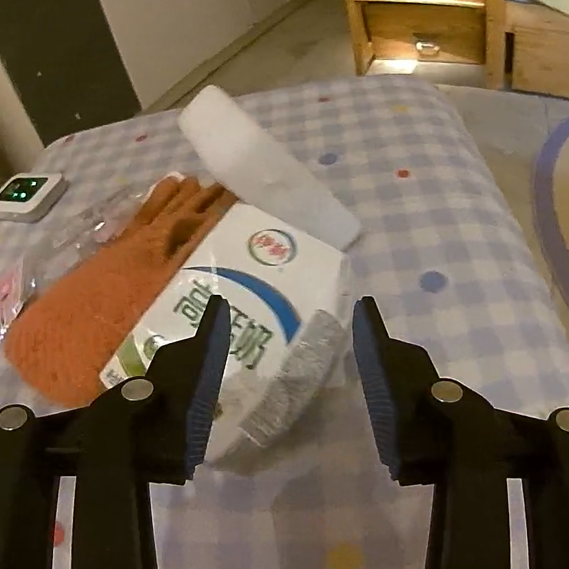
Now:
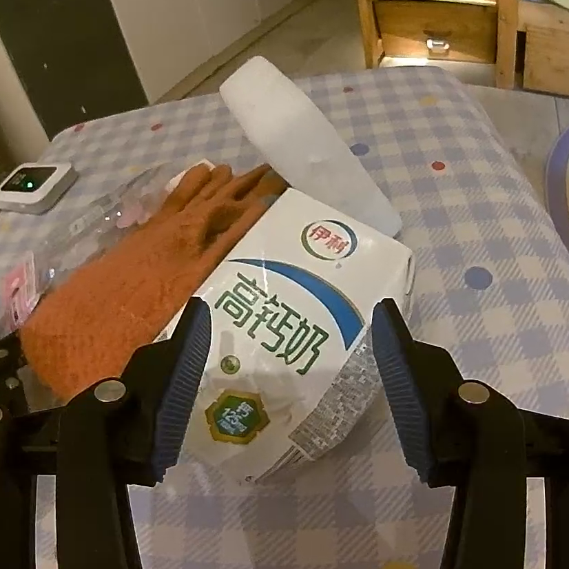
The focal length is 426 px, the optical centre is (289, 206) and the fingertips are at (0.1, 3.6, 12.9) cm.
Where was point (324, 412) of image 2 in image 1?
[270, 402]
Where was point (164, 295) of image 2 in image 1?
[132, 301]
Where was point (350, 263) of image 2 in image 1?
[291, 268]
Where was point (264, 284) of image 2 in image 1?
[215, 288]
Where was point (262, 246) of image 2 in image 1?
[212, 255]
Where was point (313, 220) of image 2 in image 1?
[258, 230]
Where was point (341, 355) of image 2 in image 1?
[283, 351]
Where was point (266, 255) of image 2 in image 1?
[217, 262]
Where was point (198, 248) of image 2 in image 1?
[162, 258]
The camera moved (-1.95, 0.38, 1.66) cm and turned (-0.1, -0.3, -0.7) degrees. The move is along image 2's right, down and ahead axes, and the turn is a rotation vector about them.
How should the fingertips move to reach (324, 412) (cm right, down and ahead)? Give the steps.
Same point in image 1: (270, 402)
Lens distortion: too large to triangulate
Estimated depth ~ 13.5 cm
Right of the camera ~ 1.2 cm
Down from the camera ~ 7.1 cm
Offset = (right, down, depth) - fingertips = (1.2, 7.1, 13.5) - (0.1, 3.6, 12.9) = (1.1, 3.5, 0.6) cm
Between the fingers? no
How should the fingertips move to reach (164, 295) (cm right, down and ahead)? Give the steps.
Same point in image 1: (132, 301)
Lens distortion: too large to triangulate
Estimated depth ~ 19.4 cm
Right of the camera ~ -6.0 cm
Down from the camera ~ 4.3 cm
Offset = (right, down, depth) - fingertips = (-6.0, 4.3, 19.4) - (0.1, 3.6, 12.9) = (-6.1, 0.7, 6.5) cm
Between the fingers? no
